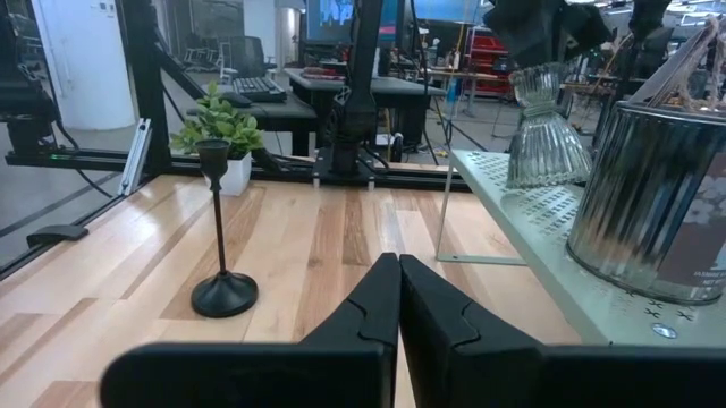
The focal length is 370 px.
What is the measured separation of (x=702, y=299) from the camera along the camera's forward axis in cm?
18.3

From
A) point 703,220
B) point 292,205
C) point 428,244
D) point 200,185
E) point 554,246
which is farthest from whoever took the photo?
point 200,185

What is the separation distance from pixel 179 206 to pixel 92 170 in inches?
10.66

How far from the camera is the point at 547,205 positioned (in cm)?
29.8

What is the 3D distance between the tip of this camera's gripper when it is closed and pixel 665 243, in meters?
0.150

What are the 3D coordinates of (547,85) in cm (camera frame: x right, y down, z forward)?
(14.1, -9.3, 28.3)

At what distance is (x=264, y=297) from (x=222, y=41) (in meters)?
4.086

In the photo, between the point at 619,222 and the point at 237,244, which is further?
the point at 237,244

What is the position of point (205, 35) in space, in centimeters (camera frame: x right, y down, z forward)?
(-162.8, -174.7, 374.9)

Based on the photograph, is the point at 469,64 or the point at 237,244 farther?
the point at 469,64

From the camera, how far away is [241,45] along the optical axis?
3.854 m

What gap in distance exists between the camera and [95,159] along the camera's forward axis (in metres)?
0.709

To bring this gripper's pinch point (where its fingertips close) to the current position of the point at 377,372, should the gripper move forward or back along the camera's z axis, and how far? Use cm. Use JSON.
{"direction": "back", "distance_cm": 7.4}

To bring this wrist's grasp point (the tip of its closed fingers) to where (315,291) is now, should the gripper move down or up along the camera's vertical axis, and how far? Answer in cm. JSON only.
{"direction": "down", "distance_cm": 7.9}

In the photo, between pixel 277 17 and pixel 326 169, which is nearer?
pixel 326 169

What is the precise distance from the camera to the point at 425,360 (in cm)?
7.4

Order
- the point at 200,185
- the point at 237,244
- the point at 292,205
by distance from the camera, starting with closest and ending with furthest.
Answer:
1. the point at 237,244
2. the point at 292,205
3. the point at 200,185

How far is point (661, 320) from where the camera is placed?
0.170 metres

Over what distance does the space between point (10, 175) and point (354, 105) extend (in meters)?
3.039

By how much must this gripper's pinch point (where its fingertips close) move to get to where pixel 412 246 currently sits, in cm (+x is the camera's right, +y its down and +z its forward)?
(5.8, 4.0, 42.4)

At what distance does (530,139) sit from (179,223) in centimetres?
48.1

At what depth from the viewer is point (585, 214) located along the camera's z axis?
21.3 centimetres

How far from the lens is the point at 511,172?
12.02 inches

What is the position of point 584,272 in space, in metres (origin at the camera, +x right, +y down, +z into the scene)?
(0.122, 0.037, 0.203)

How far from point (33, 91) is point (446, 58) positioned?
378.9 centimetres

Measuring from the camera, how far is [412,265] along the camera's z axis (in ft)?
0.307

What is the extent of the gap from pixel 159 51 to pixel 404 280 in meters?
0.723
